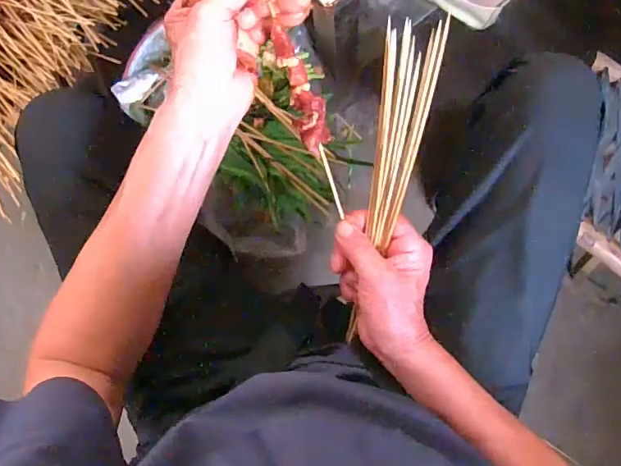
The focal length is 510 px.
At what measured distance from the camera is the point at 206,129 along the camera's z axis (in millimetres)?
336

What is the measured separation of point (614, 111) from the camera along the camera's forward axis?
1.829 ft

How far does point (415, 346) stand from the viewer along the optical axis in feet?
1.279

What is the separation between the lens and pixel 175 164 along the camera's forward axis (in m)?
0.331

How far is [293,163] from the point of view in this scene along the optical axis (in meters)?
0.580

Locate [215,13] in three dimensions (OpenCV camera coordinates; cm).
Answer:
(-6.2, -14.8, 31.3)

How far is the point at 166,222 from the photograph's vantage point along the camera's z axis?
1.122ft

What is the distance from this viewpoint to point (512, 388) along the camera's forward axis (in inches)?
17.03

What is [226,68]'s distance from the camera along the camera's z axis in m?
0.330

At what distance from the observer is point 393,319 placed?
38.4cm
